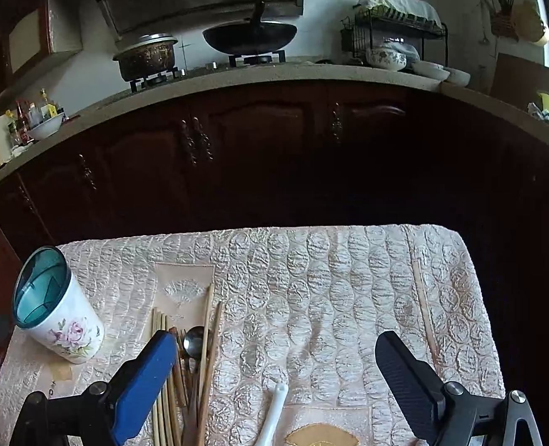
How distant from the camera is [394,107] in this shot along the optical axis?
704 mm

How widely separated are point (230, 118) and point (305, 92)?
228 mm

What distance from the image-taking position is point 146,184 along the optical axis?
79.6 cm

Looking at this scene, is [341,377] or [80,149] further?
[80,149]

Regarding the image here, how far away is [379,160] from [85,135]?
984mm

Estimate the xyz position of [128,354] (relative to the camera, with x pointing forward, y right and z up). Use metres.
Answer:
(0.274, -0.198, -0.169)

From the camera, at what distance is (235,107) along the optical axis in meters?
0.691

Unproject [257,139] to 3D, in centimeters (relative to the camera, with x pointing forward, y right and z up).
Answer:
(75.2, -5.1, 25.4)

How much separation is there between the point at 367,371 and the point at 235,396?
151 mm

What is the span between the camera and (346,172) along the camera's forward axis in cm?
83.0

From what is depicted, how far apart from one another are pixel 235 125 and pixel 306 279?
1.810 ft

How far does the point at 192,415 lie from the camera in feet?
0.682

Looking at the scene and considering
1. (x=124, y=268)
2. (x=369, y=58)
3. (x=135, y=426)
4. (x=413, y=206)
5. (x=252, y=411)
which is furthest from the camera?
(x=413, y=206)

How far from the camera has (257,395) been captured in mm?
230

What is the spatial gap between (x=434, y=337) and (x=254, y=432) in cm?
23.9

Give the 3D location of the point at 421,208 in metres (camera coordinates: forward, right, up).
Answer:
(0.909, 0.580, 0.076)

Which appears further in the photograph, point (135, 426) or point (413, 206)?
point (413, 206)

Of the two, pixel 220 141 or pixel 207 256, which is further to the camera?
pixel 220 141

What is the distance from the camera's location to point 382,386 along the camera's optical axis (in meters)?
0.220

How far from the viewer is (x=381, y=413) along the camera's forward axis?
0.640ft

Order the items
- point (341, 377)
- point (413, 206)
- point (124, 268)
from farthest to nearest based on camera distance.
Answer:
point (413, 206), point (124, 268), point (341, 377)

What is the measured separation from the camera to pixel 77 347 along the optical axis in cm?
24.6

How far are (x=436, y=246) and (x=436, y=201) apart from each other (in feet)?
1.972
